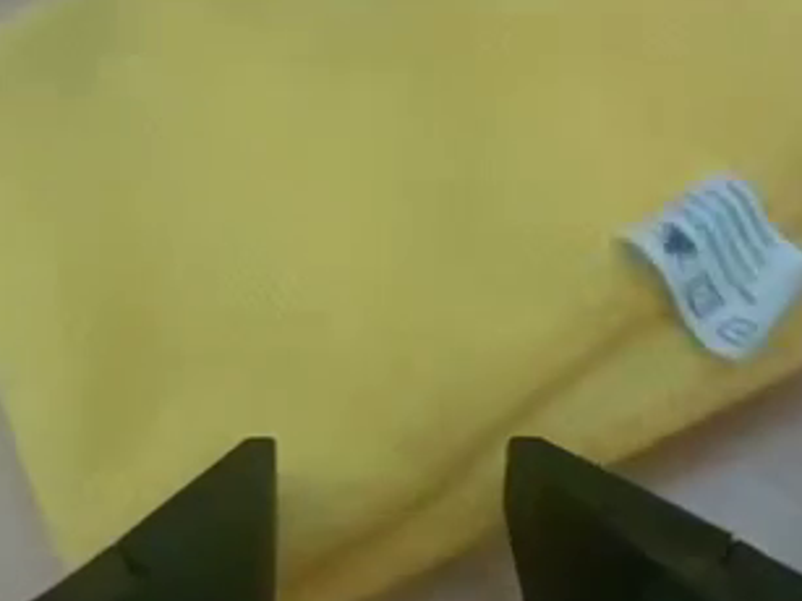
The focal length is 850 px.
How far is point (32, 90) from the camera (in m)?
0.158
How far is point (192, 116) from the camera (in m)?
0.150
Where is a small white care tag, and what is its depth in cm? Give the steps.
Position in the image: (722, 259)
Opposite edges: (659, 211), (786, 316)
Apparent size = sqrt((786 - 659)^2 + (316 - 211)^2) = 165 px
True size: about 2.4 cm
Depth = focal length * true size / apparent size = 850 * 2.4 / 165 = 12.4 cm
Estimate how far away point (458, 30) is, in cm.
14.8
